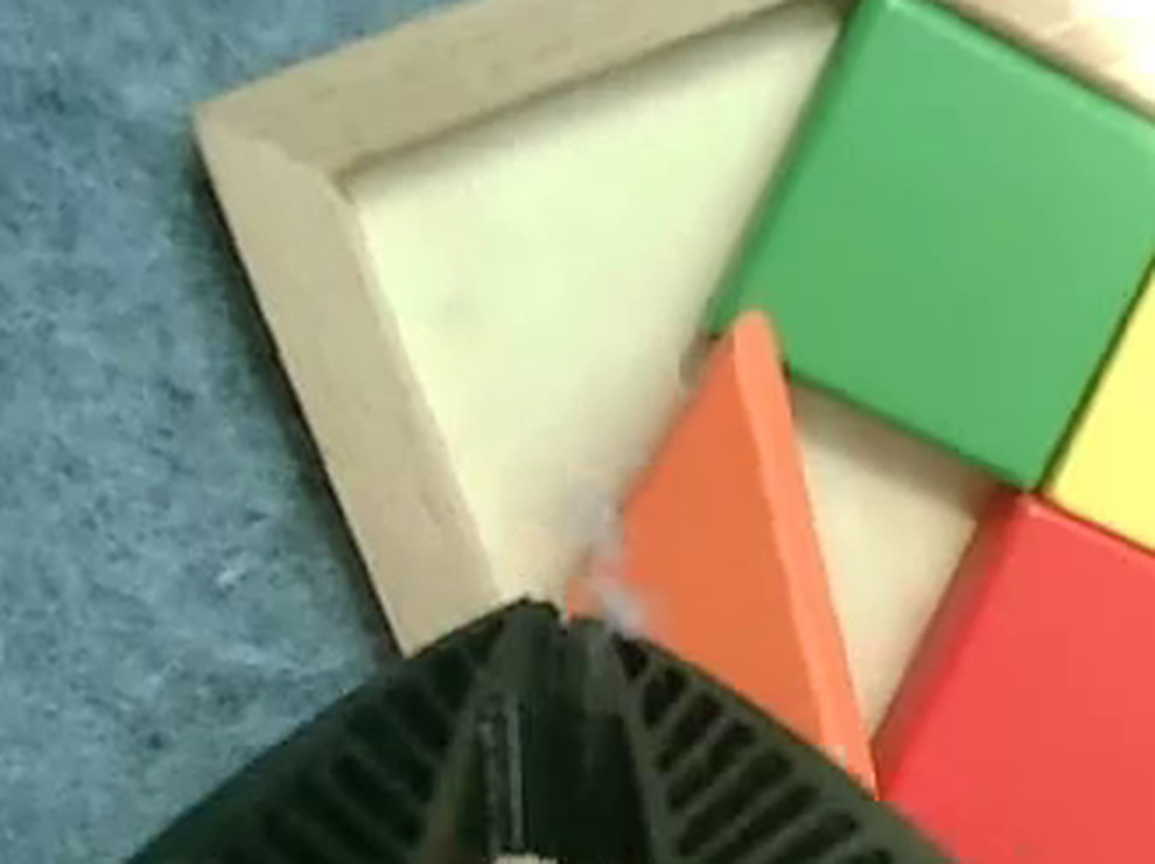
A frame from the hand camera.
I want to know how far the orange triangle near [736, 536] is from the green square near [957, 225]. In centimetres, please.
Around 3.5 centimetres
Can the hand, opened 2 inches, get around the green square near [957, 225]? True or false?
True
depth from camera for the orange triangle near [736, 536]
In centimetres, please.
Around 14.1 centimetres
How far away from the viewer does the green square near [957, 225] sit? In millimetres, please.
Around 146 millimetres
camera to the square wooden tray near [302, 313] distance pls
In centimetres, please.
Around 14.6 centimetres
